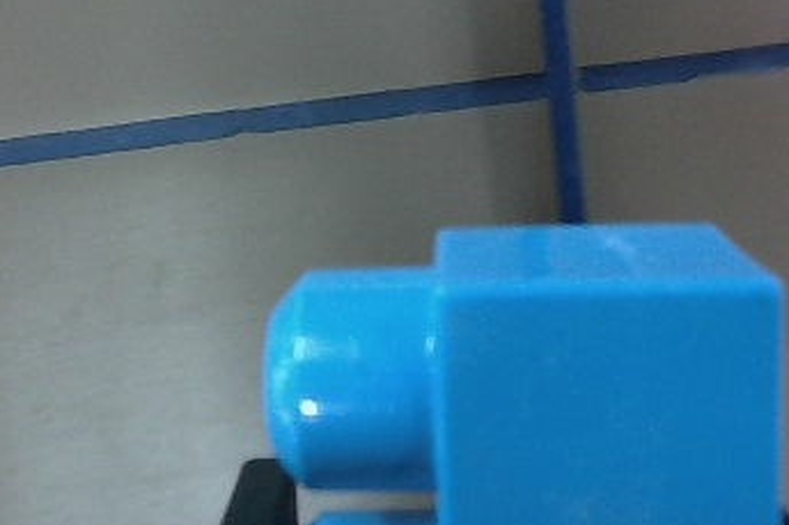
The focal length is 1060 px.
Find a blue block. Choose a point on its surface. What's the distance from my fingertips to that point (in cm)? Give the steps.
Where the fingertips would meet: pixel (510, 505), depth ≈ 16.0 cm
Blue block: pixel (572, 381), depth ≈ 11.7 cm
Ahead = object depth − fingertip depth = 11.7 − 16.0 = -4.3 cm
Right of the fingertips ≈ 0.3 cm
Down from the fingertips ≈ -2.9 cm
Total distance = √(ahead² + right² + down²) = √((-4.3)² + 0.3² + (-2.9)²) = 5.2 cm
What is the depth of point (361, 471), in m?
0.128
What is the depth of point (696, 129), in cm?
40.8
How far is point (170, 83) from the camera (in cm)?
40.3
